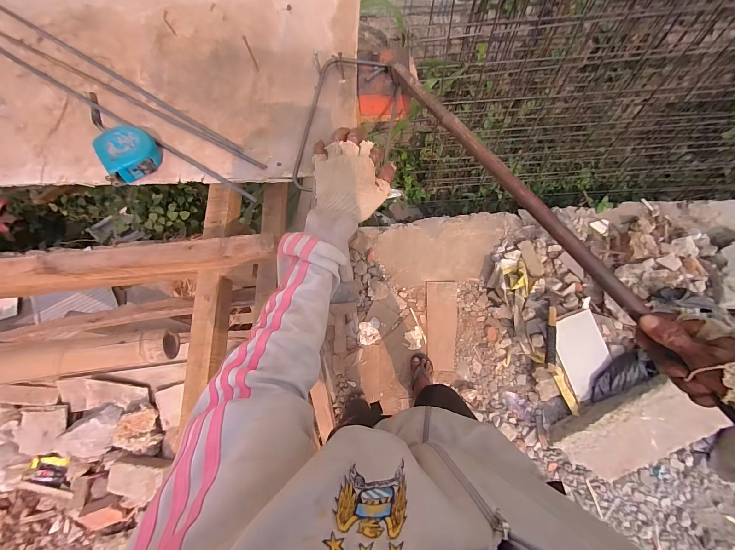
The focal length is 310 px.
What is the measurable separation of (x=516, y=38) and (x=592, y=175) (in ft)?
3.009

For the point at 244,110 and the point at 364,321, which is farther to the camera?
the point at 364,321

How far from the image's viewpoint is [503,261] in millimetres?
1437

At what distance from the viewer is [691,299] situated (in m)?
1.168

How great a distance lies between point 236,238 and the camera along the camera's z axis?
19.05 inches

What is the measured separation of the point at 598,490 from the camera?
1.216 meters

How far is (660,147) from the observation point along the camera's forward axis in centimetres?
168.4

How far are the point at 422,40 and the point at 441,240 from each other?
33.66 inches

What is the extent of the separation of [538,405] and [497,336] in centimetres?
31.3

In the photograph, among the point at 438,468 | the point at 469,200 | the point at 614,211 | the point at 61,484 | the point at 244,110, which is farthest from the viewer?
the point at 469,200

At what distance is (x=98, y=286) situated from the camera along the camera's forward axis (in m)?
1.356

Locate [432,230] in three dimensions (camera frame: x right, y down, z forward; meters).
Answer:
(0.320, -0.222, 1.549)

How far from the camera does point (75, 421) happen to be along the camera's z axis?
1.206 m

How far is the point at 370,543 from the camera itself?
200 mm

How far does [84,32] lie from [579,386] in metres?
1.759

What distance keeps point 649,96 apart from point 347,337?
1.789 m

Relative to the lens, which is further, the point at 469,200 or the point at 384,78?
the point at 469,200

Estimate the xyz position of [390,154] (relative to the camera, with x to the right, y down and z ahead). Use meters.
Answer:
(0.143, -0.741, 1.927)

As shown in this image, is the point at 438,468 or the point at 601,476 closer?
the point at 438,468

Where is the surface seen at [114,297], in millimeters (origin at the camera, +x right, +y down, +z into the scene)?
(-1123, 99, 1390)

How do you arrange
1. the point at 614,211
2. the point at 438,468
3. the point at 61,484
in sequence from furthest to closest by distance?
1. the point at 614,211
2. the point at 61,484
3. the point at 438,468

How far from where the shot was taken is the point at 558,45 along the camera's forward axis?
48.74 inches

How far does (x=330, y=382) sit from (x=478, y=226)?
3.310ft
